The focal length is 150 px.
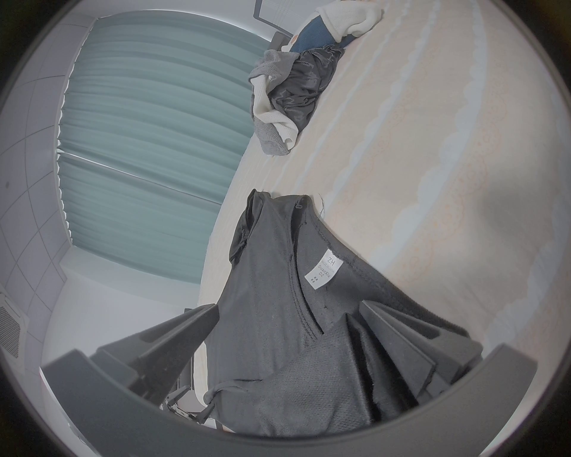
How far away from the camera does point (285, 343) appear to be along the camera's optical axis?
0.134 m

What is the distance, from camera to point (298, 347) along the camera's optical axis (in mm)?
117

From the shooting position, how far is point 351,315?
0.089 metres

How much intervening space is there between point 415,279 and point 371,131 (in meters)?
0.131

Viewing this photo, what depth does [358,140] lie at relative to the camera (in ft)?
0.433

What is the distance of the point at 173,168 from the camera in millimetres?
1300

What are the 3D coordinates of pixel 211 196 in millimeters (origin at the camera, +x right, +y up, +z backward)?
(-817, 361, -1594)

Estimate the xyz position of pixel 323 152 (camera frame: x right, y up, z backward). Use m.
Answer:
(0.049, 0.097, -0.180)

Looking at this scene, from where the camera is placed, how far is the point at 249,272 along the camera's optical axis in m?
0.255

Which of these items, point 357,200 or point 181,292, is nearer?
point 357,200

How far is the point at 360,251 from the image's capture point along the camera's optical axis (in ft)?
0.346

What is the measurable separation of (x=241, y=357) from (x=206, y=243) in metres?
2.006

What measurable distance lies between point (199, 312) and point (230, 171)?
165.9cm

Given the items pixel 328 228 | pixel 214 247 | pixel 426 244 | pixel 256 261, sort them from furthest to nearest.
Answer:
pixel 214 247, pixel 256 261, pixel 328 228, pixel 426 244

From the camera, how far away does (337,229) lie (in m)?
0.130

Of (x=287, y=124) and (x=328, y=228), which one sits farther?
(x=287, y=124)

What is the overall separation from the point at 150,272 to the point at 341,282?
9.393 ft

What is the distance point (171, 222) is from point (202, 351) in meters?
1.618

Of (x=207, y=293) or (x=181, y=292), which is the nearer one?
(x=207, y=293)

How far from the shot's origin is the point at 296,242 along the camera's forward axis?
6.83 inches

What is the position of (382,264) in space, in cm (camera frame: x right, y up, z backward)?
(6.3, -2.3, -8.7)

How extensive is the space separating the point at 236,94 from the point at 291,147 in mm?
1454

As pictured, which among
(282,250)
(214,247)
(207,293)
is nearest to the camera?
(282,250)
